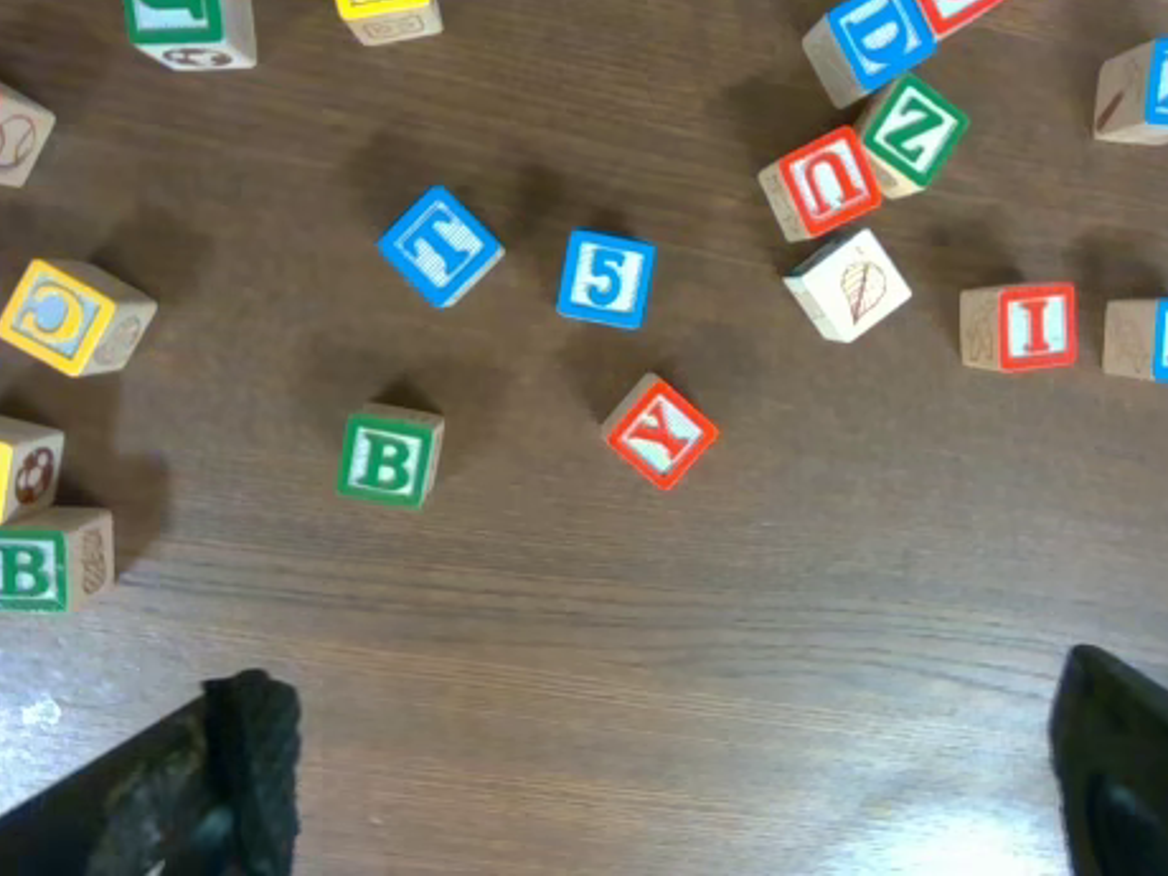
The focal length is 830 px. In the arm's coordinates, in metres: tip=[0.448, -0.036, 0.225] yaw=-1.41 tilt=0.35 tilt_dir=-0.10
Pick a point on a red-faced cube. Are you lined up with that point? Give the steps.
Red-faced cube: pixel (661, 432)
Spot straight below the gripper: (589, 436)
Gap right in the picture ~ 0.025 m
Gap up in the picture ~ 0.005 m
Picture right, in the arm's axes = (cos(yaw), sin(yaw)) = (cos(-1.41), sin(-1.41)) = (0.160, -0.987)
Picture up, in the arm's axes = (-sin(yaw), cos(yaw)) = (0.987, 0.160)
Move = gap right * picture right + gap up * picture up = 0.025 * (0.160, -0.987) + 0.005 * (0.987, 0.160) = (0.009, -0.024) m
Target = tip + move = (0.448, -0.036) + (0.009, -0.024) = (0.457, -0.060) m
Length of the move = sqrt(0.009**2 + (-0.024)**2) = 0.026 m
Lined up (within 0.02 m)? 0.026 >= 0.02, so no
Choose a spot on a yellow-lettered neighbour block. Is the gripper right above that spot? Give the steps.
Yellow-lettered neighbour block: pixel (74, 321)
Spot straight below the gripper: (589, 436)
Gap right in the picture ~ -0.173 m
Gap up in the picture ~ 0.043 m
Picture right, in the arm's axes = (cos(yaw), sin(yaw)) = (cos(-1.41), sin(-1.41)) = (0.160, -0.987)
Picture up, in the arm's axes = (-sin(yaw), cos(yaw)) = (0.987, 0.160)
Move = gap right * picture right + gap up * picture up = -0.173 * (0.160, -0.987) + 0.043 * (0.987, 0.160) = (0.015, 0.178) m
Target = tip + move = (0.448, -0.036) + (0.015, 0.178) = (0.463, 0.142) m
Length of the move = sqrt(0.015**2 + 0.178**2) = 0.179 m
Lined up (within 0.02 m)? 0.179 >= 0.02, so no
